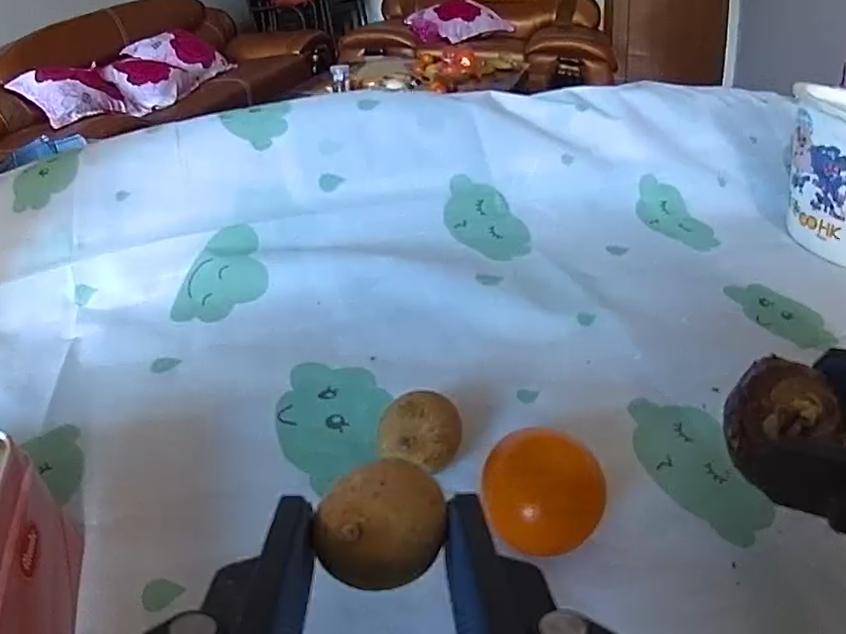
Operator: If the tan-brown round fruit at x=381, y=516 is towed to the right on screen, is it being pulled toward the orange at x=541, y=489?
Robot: yes
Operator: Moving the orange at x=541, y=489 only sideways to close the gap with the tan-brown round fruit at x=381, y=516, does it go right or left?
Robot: left
